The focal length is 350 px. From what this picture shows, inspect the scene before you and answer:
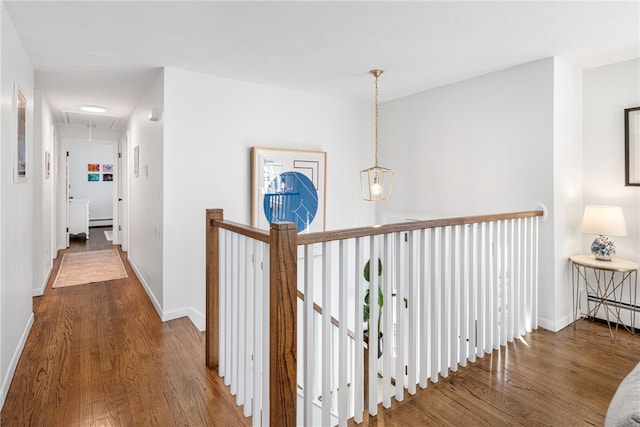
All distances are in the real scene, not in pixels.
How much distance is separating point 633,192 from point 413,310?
243cm

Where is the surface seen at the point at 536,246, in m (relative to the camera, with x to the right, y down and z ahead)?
(1.88, 0.29, 3.05)

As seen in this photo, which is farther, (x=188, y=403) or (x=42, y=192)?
(x=42, y=192)

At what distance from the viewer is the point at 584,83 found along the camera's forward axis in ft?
10.7

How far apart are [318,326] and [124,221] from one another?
4.78 m

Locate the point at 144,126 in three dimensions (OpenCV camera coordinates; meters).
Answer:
(-2.04, -1.01, 4.09)

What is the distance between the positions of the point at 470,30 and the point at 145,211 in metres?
3.76

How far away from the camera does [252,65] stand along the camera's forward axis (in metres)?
3.18

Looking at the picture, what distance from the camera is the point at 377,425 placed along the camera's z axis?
1.81 m

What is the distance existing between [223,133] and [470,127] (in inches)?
99.1

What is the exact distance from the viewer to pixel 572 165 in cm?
317

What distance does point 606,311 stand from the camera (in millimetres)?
3133

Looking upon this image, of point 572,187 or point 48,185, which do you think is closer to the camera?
point 572,187

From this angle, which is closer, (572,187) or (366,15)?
(366,15)

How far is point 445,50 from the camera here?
9.24 feet

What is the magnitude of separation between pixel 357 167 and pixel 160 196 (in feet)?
8.13

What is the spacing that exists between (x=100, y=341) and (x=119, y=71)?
7.92 feet

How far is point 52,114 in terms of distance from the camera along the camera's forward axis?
516cm

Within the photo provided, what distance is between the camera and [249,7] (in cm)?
214

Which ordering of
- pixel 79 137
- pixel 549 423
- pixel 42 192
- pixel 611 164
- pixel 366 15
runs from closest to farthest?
pixel 549 423 < pixel 366 15 < pixel 611 164 < pixel 42 192 < pixel 79 137

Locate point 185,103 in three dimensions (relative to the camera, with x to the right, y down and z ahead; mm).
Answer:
(-1262, -1032, 3305)

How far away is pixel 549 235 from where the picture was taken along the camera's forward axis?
10.0 feet

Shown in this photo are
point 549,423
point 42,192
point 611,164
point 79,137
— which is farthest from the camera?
point 79,137
